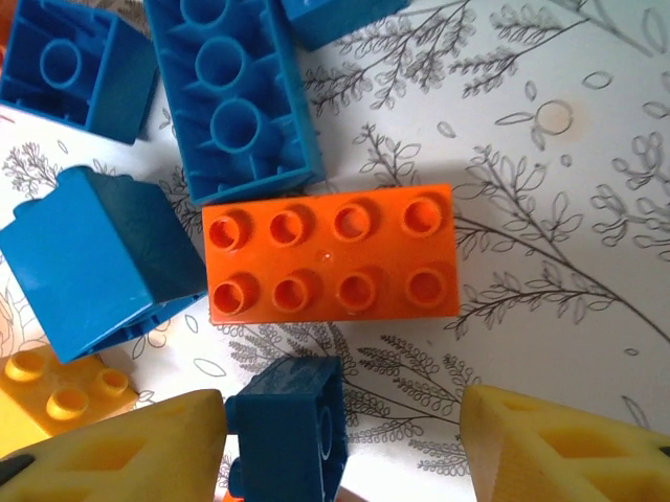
What's the camera depth reading for the small blue brick located at <285, 424>?
Answer: Around 9.1 centimeters.
distance camera the spot at <472, 272>
Answer: Somewhere near 11.3 centimeters.
Depth of the spot at <314, 332> from the viewer?
Answer: 12.2 centimeters.
What distance separates the spot at <493, 131> from the camera?
Answer: The spot at <493, 131> sits about 11.0 centimeters away.
